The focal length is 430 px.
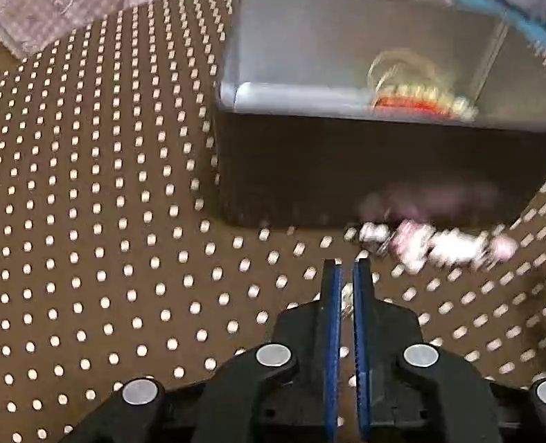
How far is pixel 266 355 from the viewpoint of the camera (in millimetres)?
85

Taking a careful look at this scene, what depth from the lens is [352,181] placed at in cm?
15.5

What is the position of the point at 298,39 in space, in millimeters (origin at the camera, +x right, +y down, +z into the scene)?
(11, -90, 201)

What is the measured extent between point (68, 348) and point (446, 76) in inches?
8.99

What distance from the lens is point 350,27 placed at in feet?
0.636

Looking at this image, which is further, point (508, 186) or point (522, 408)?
point (508, 186)

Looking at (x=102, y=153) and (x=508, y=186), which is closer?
(x=508, y=186)

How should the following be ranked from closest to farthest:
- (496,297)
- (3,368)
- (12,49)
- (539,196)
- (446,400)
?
1. (446,400)
2. (3,368)
3. (496,297)
4. (539,196)
5. (12,49)

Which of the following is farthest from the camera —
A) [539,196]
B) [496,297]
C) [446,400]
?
[539,196]

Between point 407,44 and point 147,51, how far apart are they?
15.9 centimetres

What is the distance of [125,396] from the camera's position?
0.074 metres

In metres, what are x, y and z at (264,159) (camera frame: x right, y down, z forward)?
(-0.003, -0.021, 0.146)

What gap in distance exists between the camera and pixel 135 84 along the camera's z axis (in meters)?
0.233

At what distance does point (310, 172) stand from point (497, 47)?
133 mm

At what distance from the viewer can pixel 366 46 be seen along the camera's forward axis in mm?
203

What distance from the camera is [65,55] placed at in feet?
0.808

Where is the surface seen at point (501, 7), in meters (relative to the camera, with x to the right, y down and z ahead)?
(0.584, -0.554, 0.902)

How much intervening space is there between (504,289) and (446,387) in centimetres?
11.9

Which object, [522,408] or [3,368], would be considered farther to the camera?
[3,368]

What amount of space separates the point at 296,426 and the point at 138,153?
6.42 inches

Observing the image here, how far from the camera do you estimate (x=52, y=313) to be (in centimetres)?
15.5

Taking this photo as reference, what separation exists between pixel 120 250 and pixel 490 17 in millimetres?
209

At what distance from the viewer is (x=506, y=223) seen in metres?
0.182
